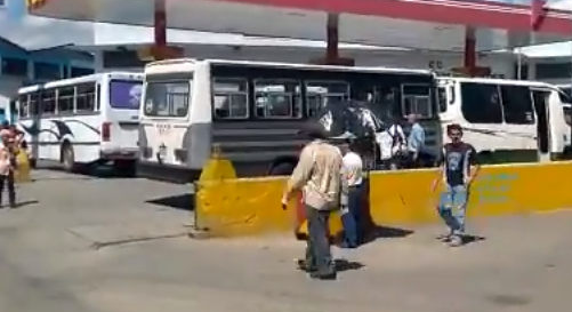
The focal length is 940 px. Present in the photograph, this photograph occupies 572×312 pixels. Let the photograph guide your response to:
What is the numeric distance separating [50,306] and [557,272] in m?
5.57

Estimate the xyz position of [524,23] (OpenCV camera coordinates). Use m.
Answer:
(7.32, -4.07, 29.26)

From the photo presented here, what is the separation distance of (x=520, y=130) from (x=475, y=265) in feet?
39.2

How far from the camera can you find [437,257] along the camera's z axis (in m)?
11.5

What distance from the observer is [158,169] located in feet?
53.1

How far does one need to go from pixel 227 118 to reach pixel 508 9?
50.4ft

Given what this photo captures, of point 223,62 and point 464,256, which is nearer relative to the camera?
point 464,256

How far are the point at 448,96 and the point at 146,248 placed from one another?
443 inches

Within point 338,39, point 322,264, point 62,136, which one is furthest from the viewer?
point 338,39

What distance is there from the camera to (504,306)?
8.77 metres

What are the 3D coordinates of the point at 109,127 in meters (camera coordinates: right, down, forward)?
(-4.38, -0.71, 23.13)

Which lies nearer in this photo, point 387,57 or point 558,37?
point 558,37

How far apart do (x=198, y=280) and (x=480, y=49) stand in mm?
30082

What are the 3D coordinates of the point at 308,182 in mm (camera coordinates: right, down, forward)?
(239, 277, 9906)

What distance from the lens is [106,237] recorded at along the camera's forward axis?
12.8 metres

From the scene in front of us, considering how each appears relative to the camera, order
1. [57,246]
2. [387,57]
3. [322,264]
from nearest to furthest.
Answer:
1. [322,264]
2. [57,246]
3. [387,57]

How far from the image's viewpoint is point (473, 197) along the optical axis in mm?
15141

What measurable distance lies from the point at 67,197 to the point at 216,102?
4634 millimetres

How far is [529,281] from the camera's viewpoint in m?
10.0

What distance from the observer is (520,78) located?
51.4 m

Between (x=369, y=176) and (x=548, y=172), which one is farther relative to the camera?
(x=548, y=172)

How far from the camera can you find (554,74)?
5273 cm

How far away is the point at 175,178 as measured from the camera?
51.3 feet
